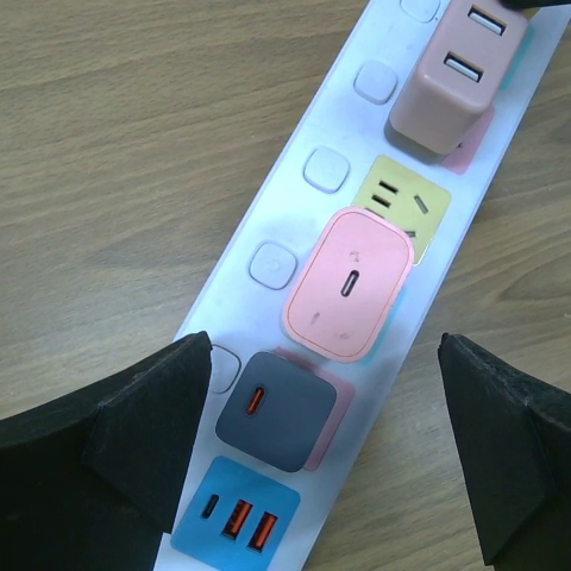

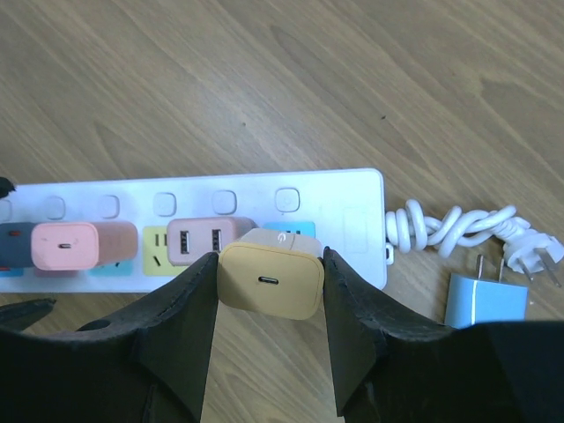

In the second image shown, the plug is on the right.
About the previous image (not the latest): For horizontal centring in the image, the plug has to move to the left.
